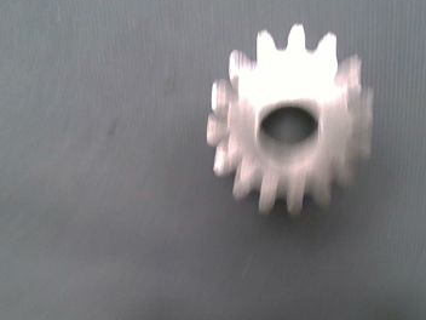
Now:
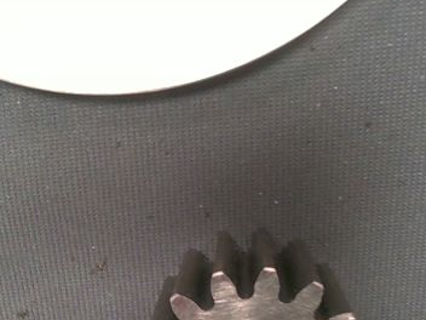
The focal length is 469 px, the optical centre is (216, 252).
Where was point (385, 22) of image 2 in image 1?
out of view
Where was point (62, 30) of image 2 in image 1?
out of view
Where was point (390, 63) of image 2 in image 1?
out of view
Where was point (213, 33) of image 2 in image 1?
out of view
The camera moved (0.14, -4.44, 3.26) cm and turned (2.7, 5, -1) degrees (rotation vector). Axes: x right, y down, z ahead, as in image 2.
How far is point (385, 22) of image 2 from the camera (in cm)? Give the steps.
In image 1: out of view, so can't triangulate
Depth ≈ 8.3 cm
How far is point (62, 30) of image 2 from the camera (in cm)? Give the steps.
In image 1: out of view, so can't triangulate
Depth ≈ 7.7 cm
